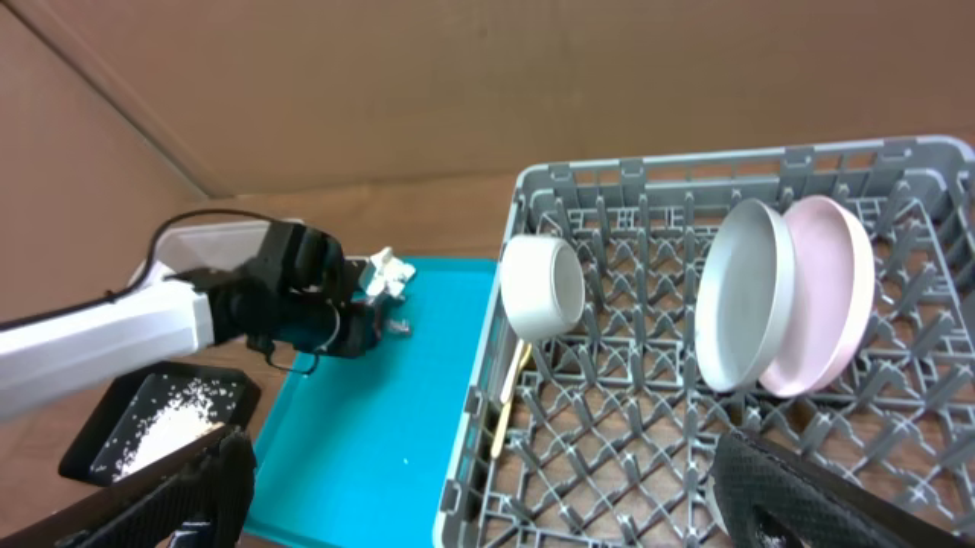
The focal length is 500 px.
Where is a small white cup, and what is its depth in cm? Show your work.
Position in the image: (543, 286)
Endpoints: (538, 236), (546, 336)
Span in the image = √((546 − 538)² + (336 − 236)²) = 100 px
Physical span ≈ 10.2 cm
Depth = focal length × physical span ÷ span in the image = 500 × 10.2 ÷ 100 = 51.0 cm
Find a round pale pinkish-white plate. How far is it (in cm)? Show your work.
Position in the image: (831, 241)
Endpoints: (809, 390), (837, 205)
Span in the image = √((837 − 809)² + (390 − 205)²) = 187 px
Physical span ≈ 15.4 cm
Depth = focal length × physical span ÷ span in the image = 500 × 15.4 ÷ 187 = 41.2 cm
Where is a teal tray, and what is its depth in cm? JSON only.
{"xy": [354, 448], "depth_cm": 62.7}
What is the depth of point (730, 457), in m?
0.090
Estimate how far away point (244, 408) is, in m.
0.705
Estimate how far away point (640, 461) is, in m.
0.511
